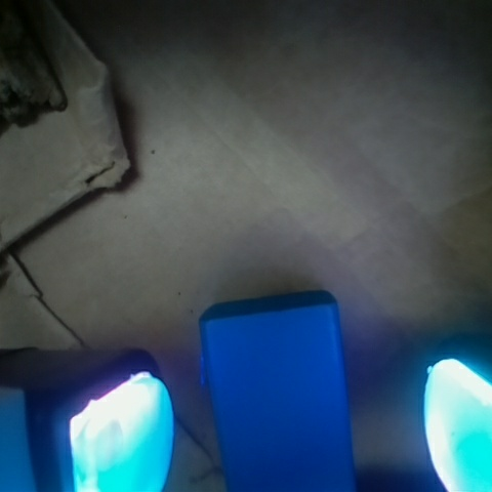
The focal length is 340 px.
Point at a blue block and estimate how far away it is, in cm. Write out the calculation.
Pixel: (273, 349)
Opposite edges: (213, 403), (346, 389)
Apparent size = sqrt((346 - 213)^2 + (403 - 389)^2) = 134 px
Real size: about 2.8 cm
Depth = focal length * real size / apparent size = 340 * 2.8 / 134 = 7.1 cm
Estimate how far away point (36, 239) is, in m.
0.078
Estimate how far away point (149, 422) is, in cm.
7.1
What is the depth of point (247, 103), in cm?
7.5
